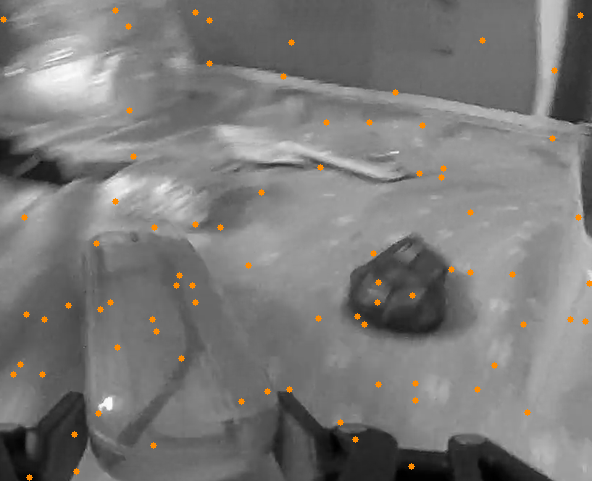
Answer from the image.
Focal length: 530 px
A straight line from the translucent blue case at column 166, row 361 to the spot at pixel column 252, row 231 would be 20.7 cm long.
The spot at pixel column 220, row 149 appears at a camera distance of 45.3 cm.
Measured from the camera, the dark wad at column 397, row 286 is 23.8 cm away.
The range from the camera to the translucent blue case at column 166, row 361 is 12.1 cm.
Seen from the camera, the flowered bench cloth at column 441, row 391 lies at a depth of 20.9 cm.
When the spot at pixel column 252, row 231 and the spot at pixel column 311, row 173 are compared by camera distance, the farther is the spot at pixel column 311, row 173.
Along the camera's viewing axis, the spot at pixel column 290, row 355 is 22.1 cm out.
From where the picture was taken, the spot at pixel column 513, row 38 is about 51.0 cm away.
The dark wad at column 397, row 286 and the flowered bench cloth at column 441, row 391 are 5.1 cm apart.
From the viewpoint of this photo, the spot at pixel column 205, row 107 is 59.5 cm away.
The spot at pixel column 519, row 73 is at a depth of 52.3 cm.
